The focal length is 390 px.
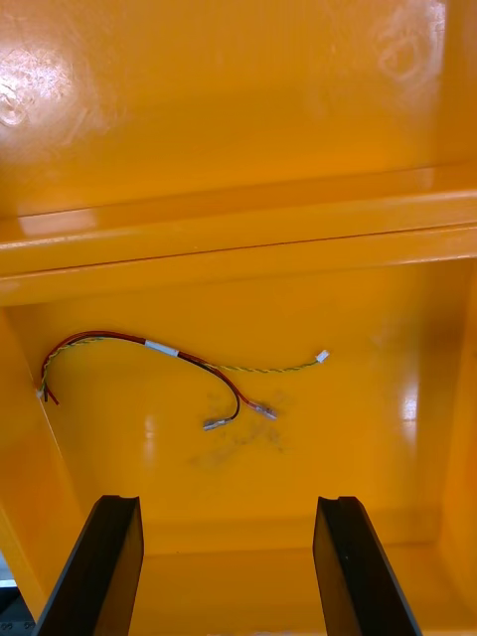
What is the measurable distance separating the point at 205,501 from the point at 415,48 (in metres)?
0.33

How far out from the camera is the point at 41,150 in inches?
8.60

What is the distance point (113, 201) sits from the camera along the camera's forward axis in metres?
0.23

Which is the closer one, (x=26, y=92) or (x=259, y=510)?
(x=26, y=92)

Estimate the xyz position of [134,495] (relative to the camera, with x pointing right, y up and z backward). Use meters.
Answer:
(-0.078, -0.146, -0.321)

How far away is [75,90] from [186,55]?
0.204ft

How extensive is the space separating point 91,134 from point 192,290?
0.10m

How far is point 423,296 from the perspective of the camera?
24.6 centimetres

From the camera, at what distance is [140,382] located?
27.6 centimetres

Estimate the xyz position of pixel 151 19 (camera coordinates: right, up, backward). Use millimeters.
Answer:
(-39, 148, -193)

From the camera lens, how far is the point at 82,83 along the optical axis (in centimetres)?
20.5

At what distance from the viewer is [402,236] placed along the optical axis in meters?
0.17

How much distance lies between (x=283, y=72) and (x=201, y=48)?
0.04 m

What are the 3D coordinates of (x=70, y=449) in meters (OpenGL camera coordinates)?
(-0.124, -0.103, -0.303)

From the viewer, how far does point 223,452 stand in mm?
300

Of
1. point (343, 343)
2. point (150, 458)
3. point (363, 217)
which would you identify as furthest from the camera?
point (150, 458)

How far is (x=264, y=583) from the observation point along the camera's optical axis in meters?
0.32

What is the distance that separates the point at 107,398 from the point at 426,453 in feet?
0.80

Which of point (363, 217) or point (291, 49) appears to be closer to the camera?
point (363, 217)

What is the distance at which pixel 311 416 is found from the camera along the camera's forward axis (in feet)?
0.93

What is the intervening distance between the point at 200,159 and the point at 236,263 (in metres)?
0.08

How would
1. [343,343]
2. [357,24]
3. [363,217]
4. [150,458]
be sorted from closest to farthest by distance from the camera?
[363,217] → [357,24] → [343,343] → [150,458]
